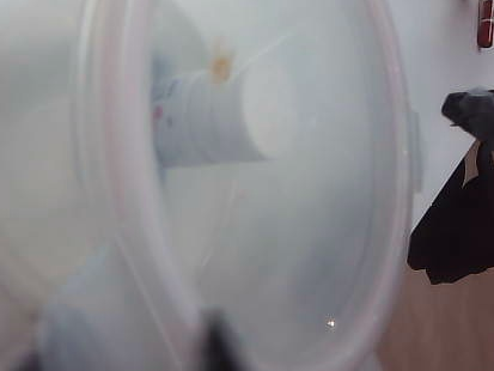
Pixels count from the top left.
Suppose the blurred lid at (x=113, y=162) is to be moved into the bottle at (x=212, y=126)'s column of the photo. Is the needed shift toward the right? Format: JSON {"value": "yes"}
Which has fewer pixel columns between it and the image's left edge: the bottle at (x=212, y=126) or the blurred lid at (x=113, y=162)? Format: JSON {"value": "the blurred lid"}
